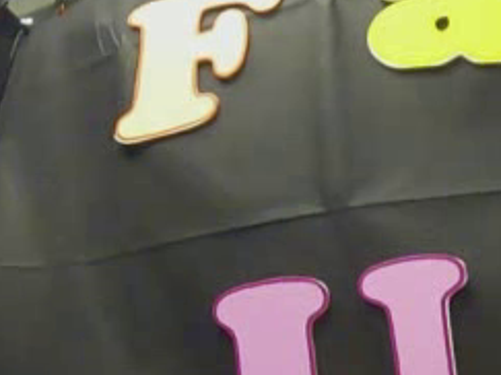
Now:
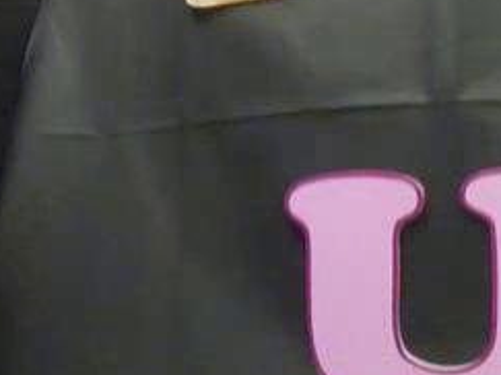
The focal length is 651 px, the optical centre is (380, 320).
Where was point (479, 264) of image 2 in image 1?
[381, 346]
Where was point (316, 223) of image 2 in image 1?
[241, 328]
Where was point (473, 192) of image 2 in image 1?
[368, 284]
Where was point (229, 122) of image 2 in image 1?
[160, 247]
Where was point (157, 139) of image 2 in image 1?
[99, 262]
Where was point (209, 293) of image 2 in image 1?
out of view
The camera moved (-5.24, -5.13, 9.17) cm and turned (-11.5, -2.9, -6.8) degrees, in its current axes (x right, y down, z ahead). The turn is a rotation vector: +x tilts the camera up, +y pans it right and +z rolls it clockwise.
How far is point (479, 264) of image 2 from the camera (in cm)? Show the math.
Same point in image 1: (381, 346)
Lens distortion: too large to triangulate
Estimated depth ≈ 61.8 cm
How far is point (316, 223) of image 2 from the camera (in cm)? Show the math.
Same point in image 1: (241, 328)
Lens distortion: too large to triangulate
Estimated depth ≈ 65.5 cm
